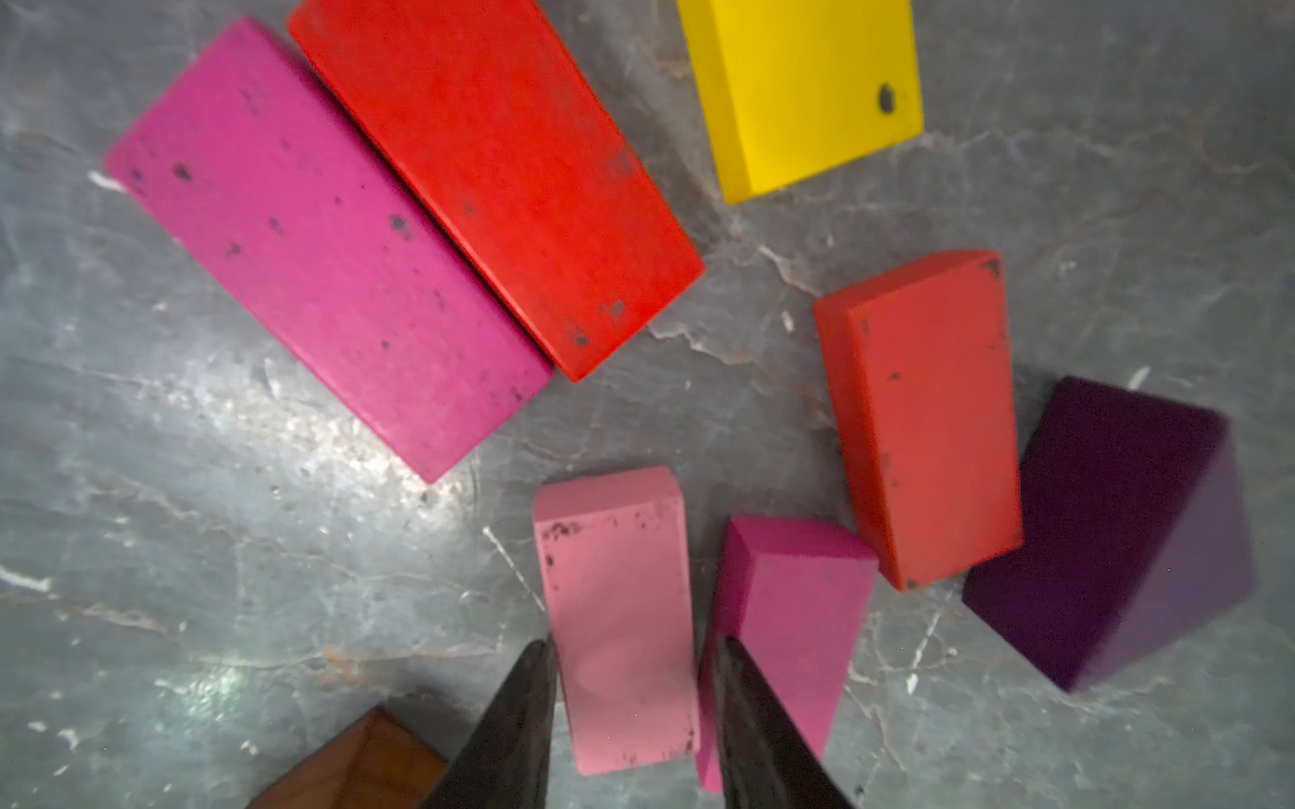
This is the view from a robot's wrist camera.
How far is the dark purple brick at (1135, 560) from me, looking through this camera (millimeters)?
87mm, roughly.
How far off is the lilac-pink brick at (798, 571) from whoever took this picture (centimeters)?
Somewhere near 9.3cm.
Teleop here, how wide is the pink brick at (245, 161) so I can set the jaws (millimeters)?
Probably around 29mm.
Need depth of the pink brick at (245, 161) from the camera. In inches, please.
Somewhere near 2.5in.
